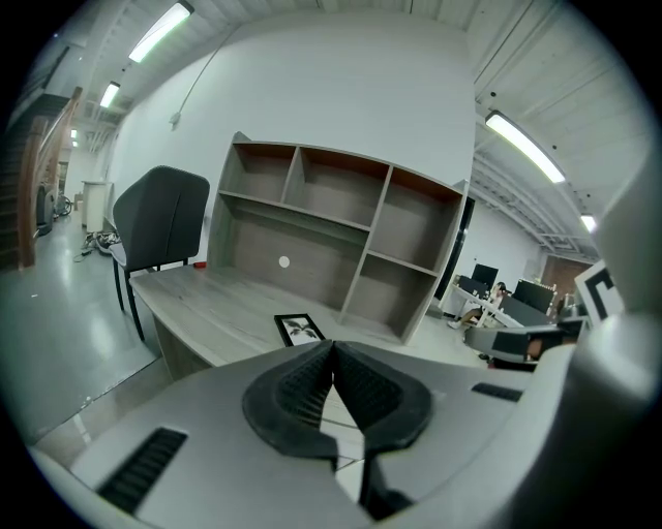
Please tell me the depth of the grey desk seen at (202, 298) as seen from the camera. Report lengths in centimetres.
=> About 40.6 centimetres
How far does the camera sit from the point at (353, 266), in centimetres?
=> About 61.2 centimetres
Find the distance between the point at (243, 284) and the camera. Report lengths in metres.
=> About 0.578 metres
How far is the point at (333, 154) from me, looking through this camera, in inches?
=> About 17.6 inches
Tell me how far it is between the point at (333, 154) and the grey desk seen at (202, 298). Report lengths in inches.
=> About 24.6 inches
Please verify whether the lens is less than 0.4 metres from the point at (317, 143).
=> No
